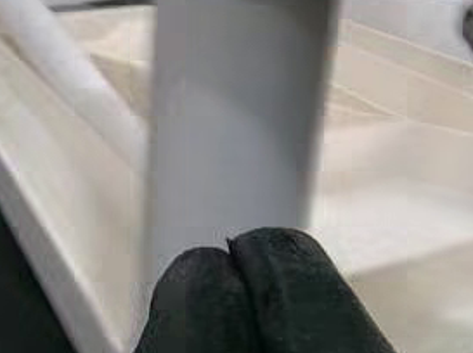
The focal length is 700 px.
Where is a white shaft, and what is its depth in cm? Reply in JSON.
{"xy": [245, 35], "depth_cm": 12.9}
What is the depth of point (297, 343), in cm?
6.6
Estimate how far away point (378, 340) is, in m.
0.069
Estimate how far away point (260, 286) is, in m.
0.076
